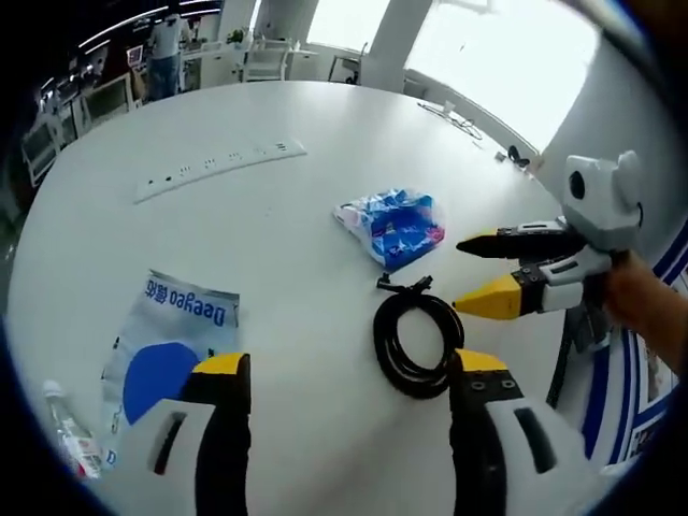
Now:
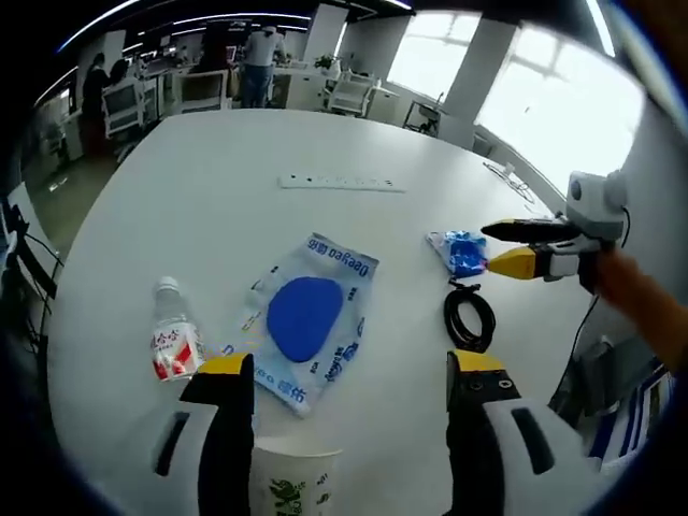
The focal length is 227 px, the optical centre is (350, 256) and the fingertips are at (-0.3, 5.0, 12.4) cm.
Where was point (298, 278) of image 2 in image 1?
[142, 350]
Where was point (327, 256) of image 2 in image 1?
[168, 304]
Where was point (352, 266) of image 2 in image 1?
[200, 313]
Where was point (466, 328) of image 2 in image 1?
[408, 358]
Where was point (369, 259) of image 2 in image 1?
[224, 296]
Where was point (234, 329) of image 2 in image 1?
[106, 433]
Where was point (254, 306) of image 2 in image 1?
[113, 400]
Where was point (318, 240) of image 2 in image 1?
[157, 280]
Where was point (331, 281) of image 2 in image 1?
[179, 344]
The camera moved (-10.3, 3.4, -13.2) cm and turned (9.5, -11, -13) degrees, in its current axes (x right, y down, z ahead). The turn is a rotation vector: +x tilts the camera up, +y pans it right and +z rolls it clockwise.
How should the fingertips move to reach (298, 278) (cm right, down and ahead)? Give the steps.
Same point in image 1: (142, 350)
Lens distortion: too large to triangulate
Depth by eye ≈ 26.8 cm
Right of the camera ≈ -6.3 cm
Down from the camera ≈ 2.8 cm
Offset = (right, down, depth) - fingertips = (-6.3, 2.8, 26.8) - (-0.3, 5.0, 12.4) = (-6.0, -2.2, 14.4) cm
Between the fingers? no
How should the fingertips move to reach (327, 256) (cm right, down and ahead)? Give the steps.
Same point in image 1: (168, 304)
Lens distortion: too large to triangulate
Depth by eye ≈ 29.8 cm
Right of the camera = (x - centre x) × depth / focal length = (327 - 350) × 29.8 / 227 = -3.0 cm
Down from the camera = (y - centre y) × depth / focal length = (256 - 256) × 29.8 / 227 = 0.0 cm
Offset = (right, down, depth) - fingertips = (-3.0, 0.0, 29.8) - (-0.3, 5.0, 12.4) = (-2.7, -5.0, 17.4) cm
Between the fingers? no
